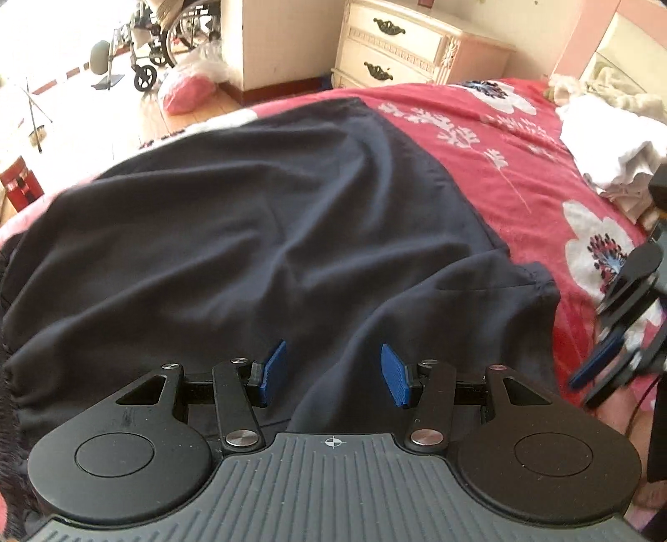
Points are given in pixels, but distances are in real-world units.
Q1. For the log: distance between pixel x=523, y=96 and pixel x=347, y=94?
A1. It's about 18.3 in.

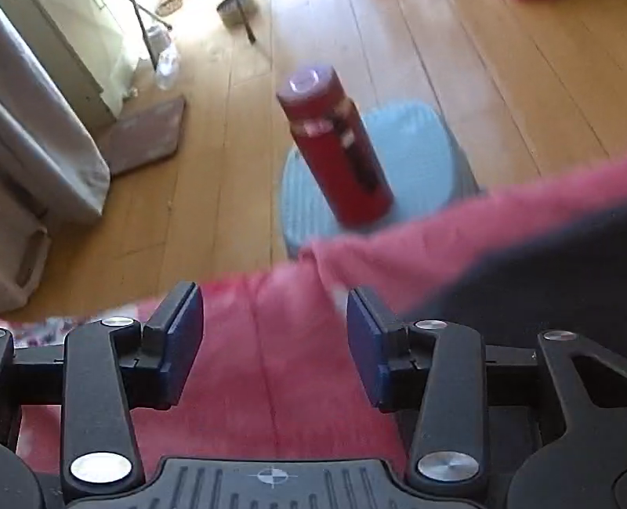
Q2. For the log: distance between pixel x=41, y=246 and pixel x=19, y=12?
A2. It's about 24.1 in.

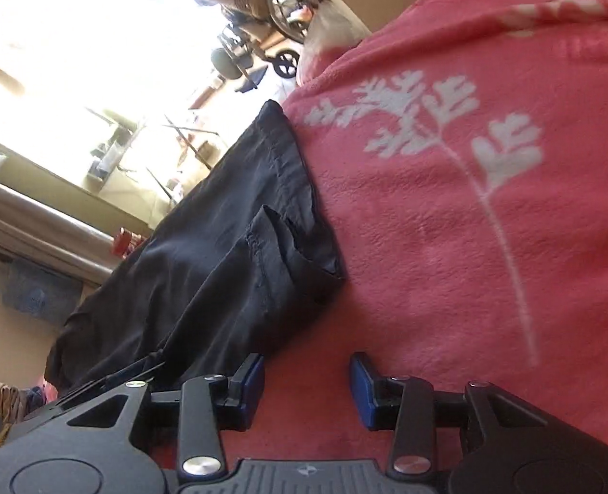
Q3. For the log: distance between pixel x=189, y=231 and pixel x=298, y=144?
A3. It's about 5.2 in.

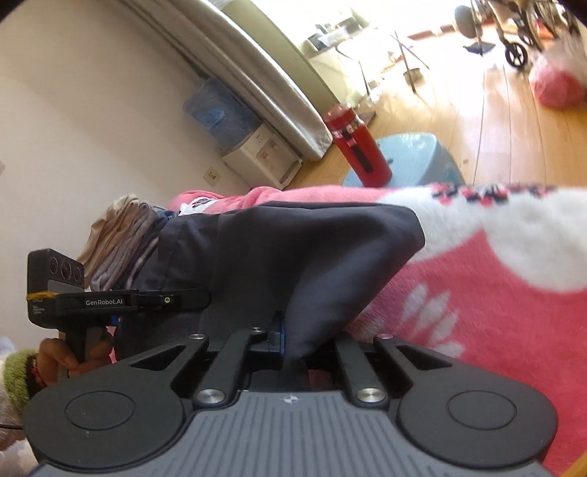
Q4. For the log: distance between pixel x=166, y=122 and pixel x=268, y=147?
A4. It's about 22.4 in.

